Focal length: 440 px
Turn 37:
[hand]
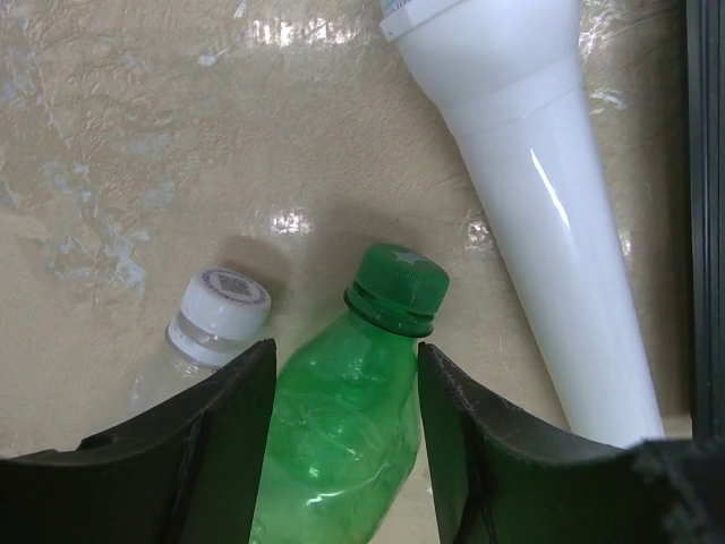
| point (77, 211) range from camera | 17.0 cm |
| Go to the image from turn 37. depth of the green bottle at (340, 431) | 13.4 cm |
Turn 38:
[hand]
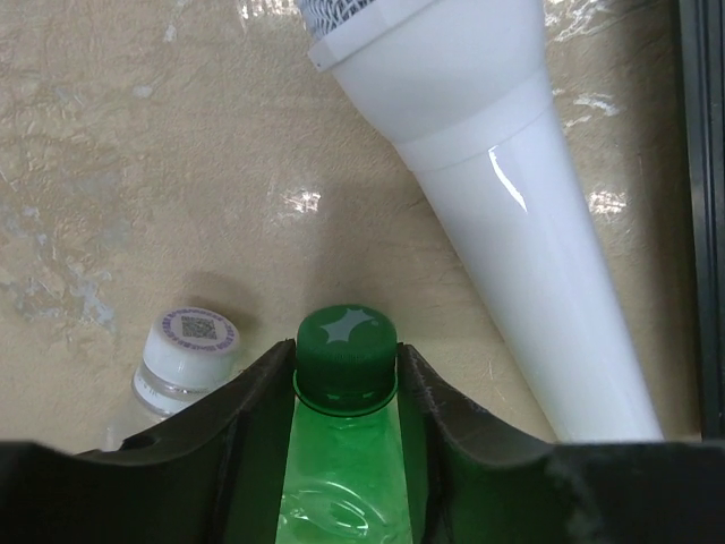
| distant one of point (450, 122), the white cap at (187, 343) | the white cap at (187, 343) |
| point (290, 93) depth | 12.7 cm |
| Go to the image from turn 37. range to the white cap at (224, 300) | 14.8 cm |
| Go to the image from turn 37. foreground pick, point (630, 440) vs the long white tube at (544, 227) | the long white tube at (544, 227) |
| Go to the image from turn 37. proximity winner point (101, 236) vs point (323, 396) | point (323, 396) |
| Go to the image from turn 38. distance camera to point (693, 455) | 3.3 cm |
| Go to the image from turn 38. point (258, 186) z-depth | 14.1 cm |
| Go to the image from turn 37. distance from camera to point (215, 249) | 17.2 cm |
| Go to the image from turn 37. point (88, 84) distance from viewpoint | 15.1 cm |
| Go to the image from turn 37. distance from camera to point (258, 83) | 14.6 cm |
